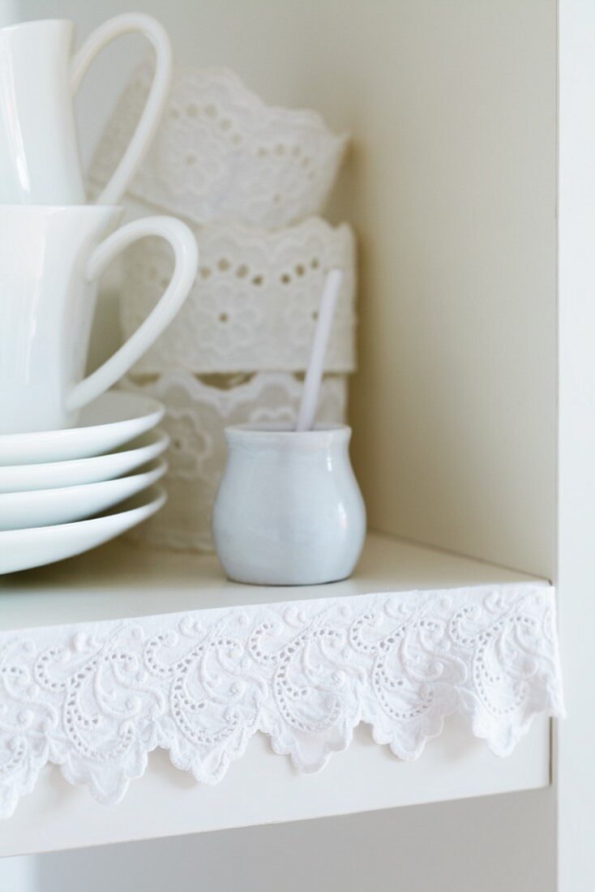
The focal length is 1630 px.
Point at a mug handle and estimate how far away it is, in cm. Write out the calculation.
Pixel: (157, 313)
Endpoints: (80, 408), (173, 219)
Span in the image = √((173 − 80)² + (408 − 219)²) = 211 px
Actual span ≈ 8.2 cm
Distance from the camera = focal length × actual span ÷ span in the image = 1630 × 8.2 ÷ 211 = 63.3 cm
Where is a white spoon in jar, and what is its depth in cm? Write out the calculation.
Pixel: (318, 350)
Endpoints: (302, 429), (335, 268)
Span in the image = √((335 − 302)² + (429 − 268)²) = 164 px
Actual span ≈ 6.6 cm
Distance from the camera = focal length × actual span ÷ span in the image = 1630 × 6.6 ÷ 164 = 65.6 cm
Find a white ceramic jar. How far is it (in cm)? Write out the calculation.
Pixel: (287, 507)
Endpoints: (285, 426), (291, 583)
Span in the image = √((291 − 285)² + (583 − 426)²) = 157 px
Actual span ≈ 6.1 cm
Distance from the camera = focal length × actual span ÷ span in the image = 1630 × 6.1 ÷ 157 = 63.3 cm
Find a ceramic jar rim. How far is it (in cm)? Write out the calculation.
Pixel: (286, 435)
Endpoints: (224, 435), (351, 435)
Span in the image = 351 − 224 = 127 px
Actual span ≈ 4.9 cm
Distance from the camera = focal length × actual span ÷ span in the image = 1630 × 4.9 ÷ 127 = 62.9 cm
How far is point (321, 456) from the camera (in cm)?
64.2
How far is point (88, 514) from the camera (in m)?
0.63
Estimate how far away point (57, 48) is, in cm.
64.4
